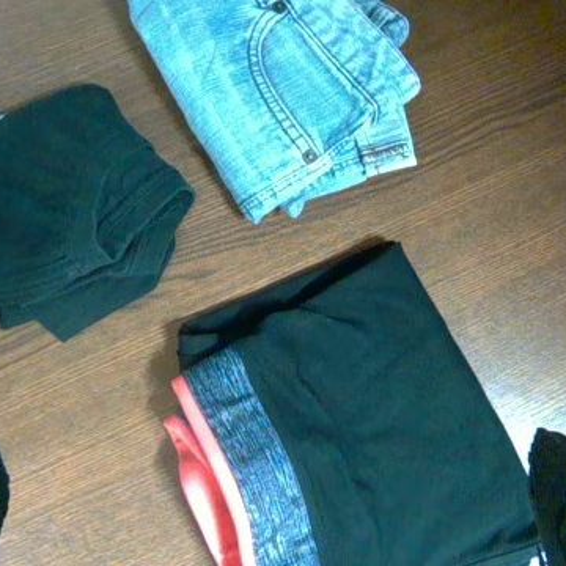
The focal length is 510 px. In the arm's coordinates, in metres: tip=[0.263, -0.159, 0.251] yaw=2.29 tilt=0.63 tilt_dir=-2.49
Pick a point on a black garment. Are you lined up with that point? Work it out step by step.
Black garment: at (54, 198)
Spot straight below the gripper: (229, 409)
Gap right in the image ≈ -0.119 m
Gap up in the image ≈ 0.133 m
Image right, in the arm's axes = (cos(yaw), sin(yaw)) = (cos(2.29), sin(2.29)) = (-0.659, 0.752)
Image up, in the arm's axes = (-sin(yaw), cos(yaw)) = (-0.752, -0.659)
Move = gap right · image right + gap up · image up = -0.119 · (-0.659, 0.752) + 0.133 · (-0.752, -0.659) = (-0.022, -0.177) m
New position = tip + move = (0.263, -0.159) + (-0.022, -0.177) = (0.241, -0.336) m
Distance to move = √((-0.022)² + (-0.177)²) = 0.178 m
Lined up (within 0.02 m)? 0.178 ≥ 0.02, so no
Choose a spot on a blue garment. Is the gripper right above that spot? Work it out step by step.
Blue garment: at (291, 77)
Spot straight below the gripper: (229, 409)
Gap right in the image ≈ 0.038 m
Gap up in the image ≈ 0.222 m
Image right, in the arm's axes = (cos(yaw), sin(yaw)) = (cos(2.29), sin(2.29)) = (-0.659, 0.752)
Image up, in the arm's axes = (-sin(yaw), cos(yaw)) = (-0.752, -0.659)
Move = gap right · image right + gap up · image up = 0.038 · (-0.659, 0.752) + 0.222 · (-0.752, -0.659) = (-0.192, -0.118) m
New position = tip + move = (0.263, -0.159) + (-0.192, -0.118) = (0.071, -0.277) m
Distance to move = √((-0.192)² + (-0.118)²) = 0.225 m
Lined up (within 0.02 m)? 0.225 ≥ 0.02, so no
